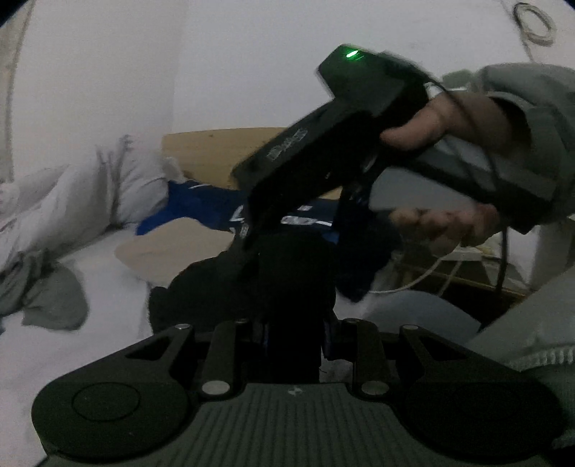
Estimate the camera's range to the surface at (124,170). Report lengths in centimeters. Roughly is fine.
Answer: 85 cm
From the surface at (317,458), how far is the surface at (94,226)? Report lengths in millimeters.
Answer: 1015 mm
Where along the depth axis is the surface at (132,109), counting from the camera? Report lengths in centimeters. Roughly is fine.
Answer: 118 cm
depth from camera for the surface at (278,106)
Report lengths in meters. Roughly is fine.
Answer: 1.04 m
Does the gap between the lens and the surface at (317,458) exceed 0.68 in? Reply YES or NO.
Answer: YES
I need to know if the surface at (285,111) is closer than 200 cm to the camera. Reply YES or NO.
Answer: YES
